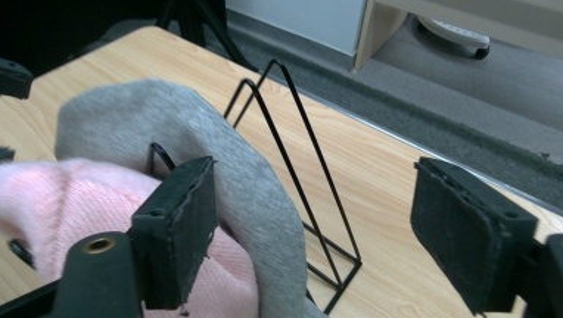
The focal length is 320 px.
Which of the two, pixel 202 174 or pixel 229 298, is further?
pixel 229 298

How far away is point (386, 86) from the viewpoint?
1.41 meters

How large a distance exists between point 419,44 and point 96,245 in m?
1.82

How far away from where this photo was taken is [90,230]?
0.363 ft

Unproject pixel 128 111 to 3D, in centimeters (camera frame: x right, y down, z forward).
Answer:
(-7.5, -2.4, 15.9)

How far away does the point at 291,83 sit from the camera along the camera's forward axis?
0.651 ft

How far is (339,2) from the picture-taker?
1.30 metres

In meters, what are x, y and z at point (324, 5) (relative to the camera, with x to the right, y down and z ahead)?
(0.185, -0.655, 1.351)

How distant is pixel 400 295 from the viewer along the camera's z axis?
0.28 meters

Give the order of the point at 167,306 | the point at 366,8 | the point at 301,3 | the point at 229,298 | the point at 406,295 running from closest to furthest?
the point at 167,306 → the point at 229,298 → the point at 406,295 → the point at 366,8 → the point at 301,3

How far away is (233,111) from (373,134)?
7.28 inches

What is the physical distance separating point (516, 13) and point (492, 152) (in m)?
0.47

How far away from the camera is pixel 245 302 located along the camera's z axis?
14.5 centimetres

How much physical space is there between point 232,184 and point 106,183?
5.1 centimetres

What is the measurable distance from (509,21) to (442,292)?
1.11 m

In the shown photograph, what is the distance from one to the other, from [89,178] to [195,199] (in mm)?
62

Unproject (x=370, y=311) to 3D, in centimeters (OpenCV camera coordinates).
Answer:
(7.5, 12.9, 26.9)

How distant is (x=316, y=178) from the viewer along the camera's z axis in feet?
1.17

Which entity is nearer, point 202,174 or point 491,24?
point 202,174

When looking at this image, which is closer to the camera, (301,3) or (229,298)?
(229,298)

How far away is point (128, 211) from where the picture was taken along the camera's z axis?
0.385 feet

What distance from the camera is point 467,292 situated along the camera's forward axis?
0.242 feet

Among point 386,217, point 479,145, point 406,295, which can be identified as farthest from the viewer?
point 479,145
